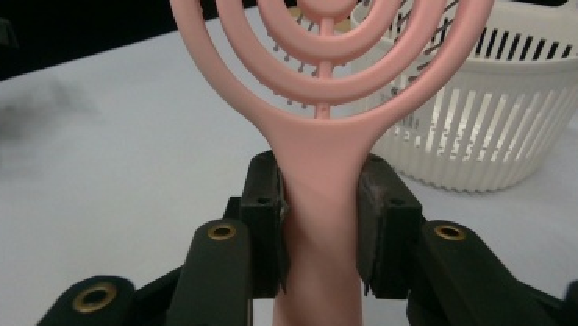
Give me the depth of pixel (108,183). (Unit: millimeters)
about 276mm
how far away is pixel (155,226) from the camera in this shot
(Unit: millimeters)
about 236mm
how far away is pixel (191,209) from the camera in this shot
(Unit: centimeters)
about 24.7cm
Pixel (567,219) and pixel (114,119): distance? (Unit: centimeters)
about 39.6cm
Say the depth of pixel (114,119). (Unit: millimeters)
about 354mm
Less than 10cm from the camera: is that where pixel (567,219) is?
no
